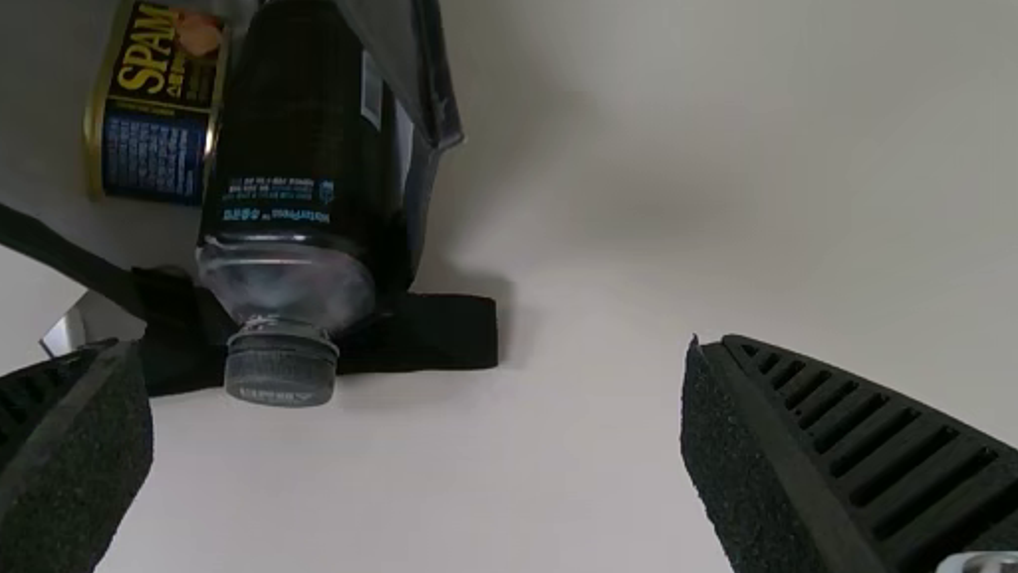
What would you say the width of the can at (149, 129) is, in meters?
I'd estimate 0.048 m.
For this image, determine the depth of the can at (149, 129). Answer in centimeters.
It's 31.0 cm away.
